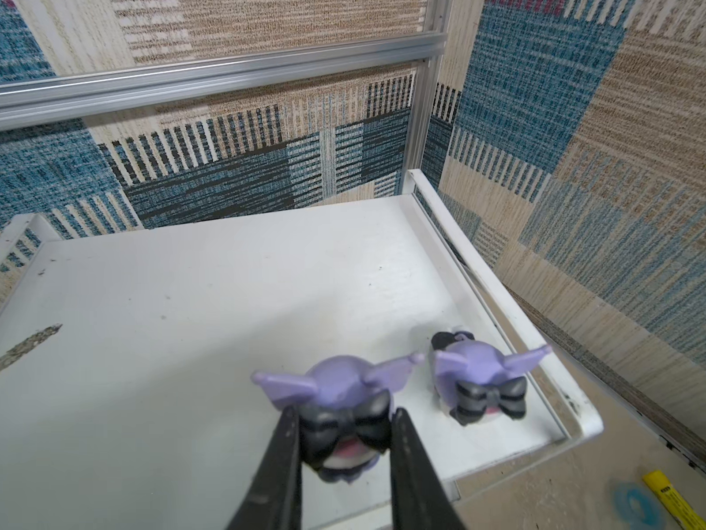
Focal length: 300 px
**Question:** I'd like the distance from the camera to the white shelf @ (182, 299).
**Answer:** About 19.1 centimeters.

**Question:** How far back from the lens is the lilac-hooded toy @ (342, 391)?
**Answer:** About 9.6 centimeters.

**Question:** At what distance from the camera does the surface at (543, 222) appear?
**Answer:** About 53.1 centimeters.

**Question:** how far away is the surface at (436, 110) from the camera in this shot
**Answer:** About 62.1 centimeters.

